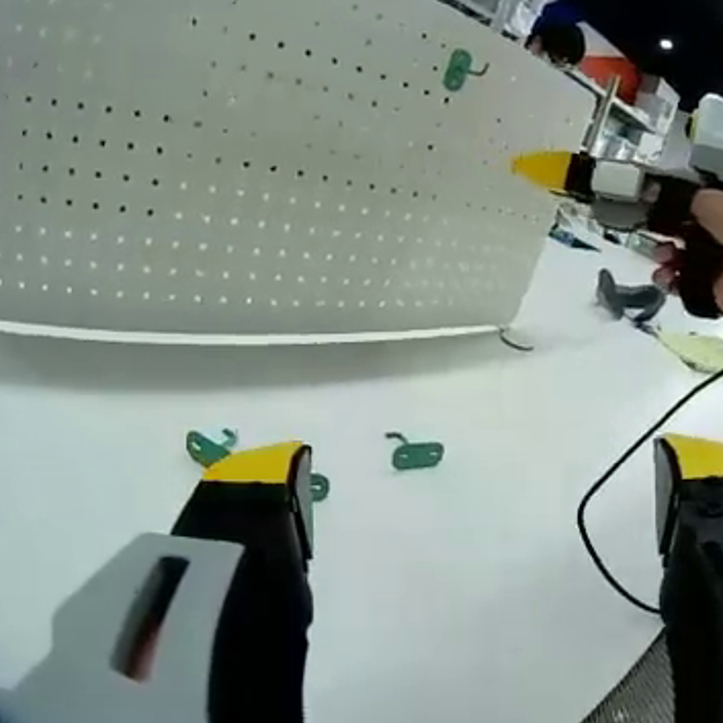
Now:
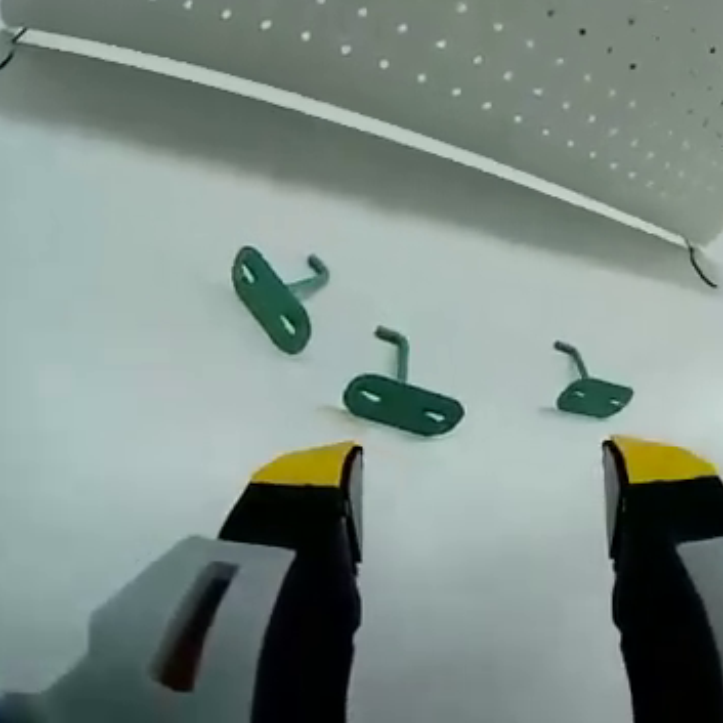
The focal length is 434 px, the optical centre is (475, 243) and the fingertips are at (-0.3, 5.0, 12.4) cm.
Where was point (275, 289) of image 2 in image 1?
[214, 449]
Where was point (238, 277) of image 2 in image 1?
[191, 449]
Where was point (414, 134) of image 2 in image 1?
[265, 335]
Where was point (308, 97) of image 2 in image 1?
[190, 333]
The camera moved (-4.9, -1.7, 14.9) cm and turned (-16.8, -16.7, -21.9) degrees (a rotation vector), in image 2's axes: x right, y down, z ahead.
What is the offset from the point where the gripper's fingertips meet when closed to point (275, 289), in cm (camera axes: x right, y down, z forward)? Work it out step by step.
Same point in image 1: (214, 449)
Lens distortion: too large to triangulate
Depth: about 14.4 cm
Right of the camera: about -7.2 cm
Down from the camera: about 1.7 cm
From the fingertips = (right, down, depth) - fingertips = (-7.2, 1.7, 14.4) - (-0.3, 5.0, 12.4) = (-6.9, -3.3, 2.0) cm
Between the fingers? no
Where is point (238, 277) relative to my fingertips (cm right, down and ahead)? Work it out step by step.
Same point in image 1: (191, 449)
Lens distortion: too large to triangulate
Depth: about 14.9 cm
Right of the camera: about -9.1 cm
Down from the camera: about 1.3 cm
From the fingertips = (right, down, depth) - fingertips = (-9.1, 1.3, 14.9) - (-0.3, 5.0, 12.4) = (-8.8, -3.7, 2.5) cm
Between the fingers? no
